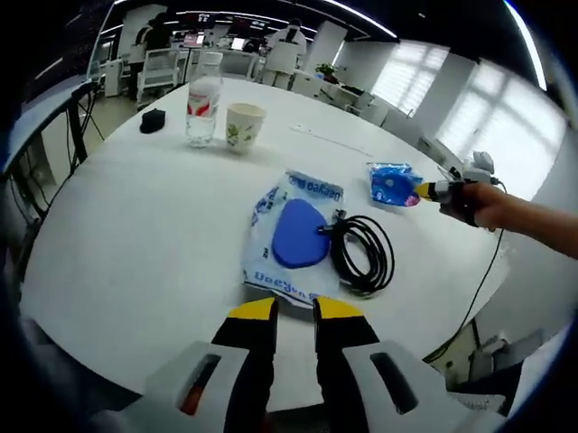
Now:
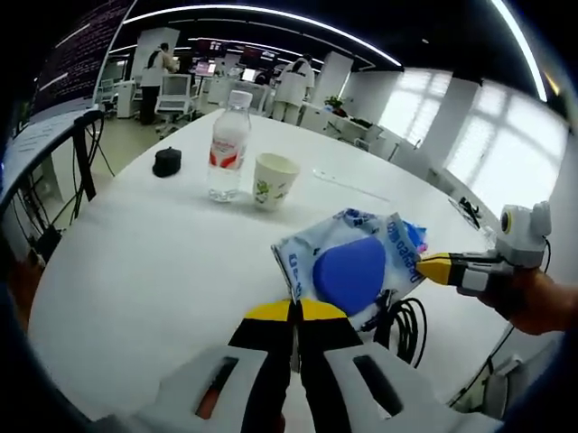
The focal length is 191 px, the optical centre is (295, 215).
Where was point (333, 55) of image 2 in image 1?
[327, 24]
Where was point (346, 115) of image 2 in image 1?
[337, 81]
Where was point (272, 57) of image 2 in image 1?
[262, 26]
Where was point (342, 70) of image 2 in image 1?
[336, 40]
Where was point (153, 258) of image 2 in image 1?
[135, 193]
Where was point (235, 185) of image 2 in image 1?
[209, 131]
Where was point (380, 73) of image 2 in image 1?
[375, 44]
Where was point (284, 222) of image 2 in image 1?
[255, 162]
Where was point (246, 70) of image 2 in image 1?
[235, 40]
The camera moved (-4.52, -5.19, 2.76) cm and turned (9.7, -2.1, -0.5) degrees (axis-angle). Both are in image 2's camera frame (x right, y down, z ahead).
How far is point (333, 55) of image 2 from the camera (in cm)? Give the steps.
In image 1: (327, 24)
Lens distortion: too large to triangulate
Depth ≈ 434.3 cm
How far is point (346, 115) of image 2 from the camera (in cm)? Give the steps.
In image 1: (337, 81)
Lens distortion: too large to triangulate
Depth ≈ 328.4 cm
